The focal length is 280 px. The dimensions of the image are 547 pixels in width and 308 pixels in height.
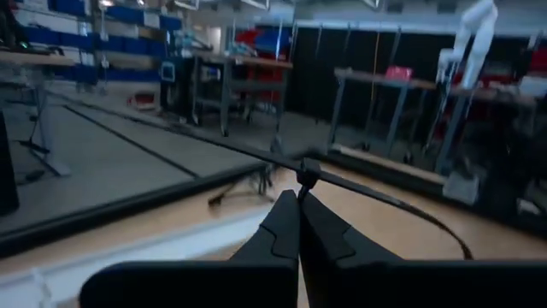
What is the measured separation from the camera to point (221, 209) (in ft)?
1.27

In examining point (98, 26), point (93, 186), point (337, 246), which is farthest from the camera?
point (98, 26)

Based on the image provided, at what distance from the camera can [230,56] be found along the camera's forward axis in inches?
138.07

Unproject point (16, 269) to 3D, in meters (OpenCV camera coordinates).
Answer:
(-0.230, 0.100, 0.244)

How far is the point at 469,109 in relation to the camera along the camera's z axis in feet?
6.74

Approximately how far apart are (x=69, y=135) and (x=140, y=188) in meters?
1.48

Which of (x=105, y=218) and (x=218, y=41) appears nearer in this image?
(x=105, y=218)

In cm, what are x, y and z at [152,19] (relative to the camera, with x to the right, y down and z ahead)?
(-220.9, -246.5, 493.6)

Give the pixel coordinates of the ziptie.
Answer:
(359,190)

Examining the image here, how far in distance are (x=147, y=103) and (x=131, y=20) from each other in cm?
197.1

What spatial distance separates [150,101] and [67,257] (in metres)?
4.01

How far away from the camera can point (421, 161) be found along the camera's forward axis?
3.09 meters

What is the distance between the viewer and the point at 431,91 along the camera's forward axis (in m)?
2.68

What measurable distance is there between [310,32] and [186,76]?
7.194ft

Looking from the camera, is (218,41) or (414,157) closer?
(414,157)

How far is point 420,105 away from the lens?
319.7cm

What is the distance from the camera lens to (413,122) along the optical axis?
3285mm

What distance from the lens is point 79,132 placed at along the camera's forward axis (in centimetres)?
291.9
